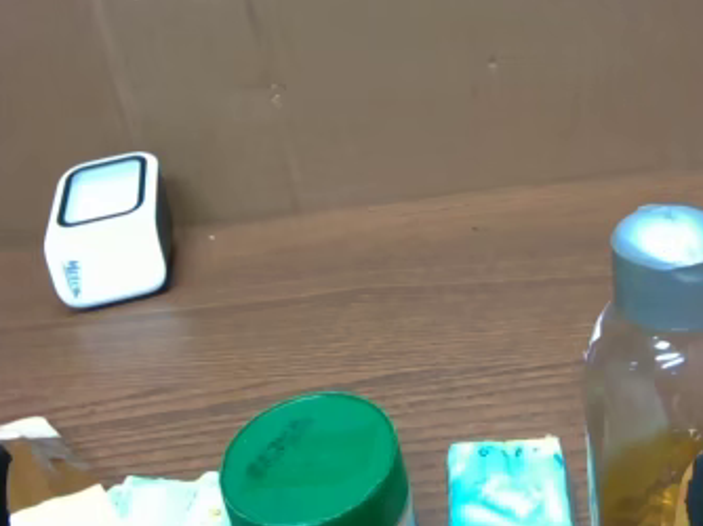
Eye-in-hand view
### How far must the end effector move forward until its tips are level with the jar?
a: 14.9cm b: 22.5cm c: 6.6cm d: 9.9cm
d: 9.9cm

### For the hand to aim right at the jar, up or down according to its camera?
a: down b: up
a: down

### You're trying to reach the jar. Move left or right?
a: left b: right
a: left

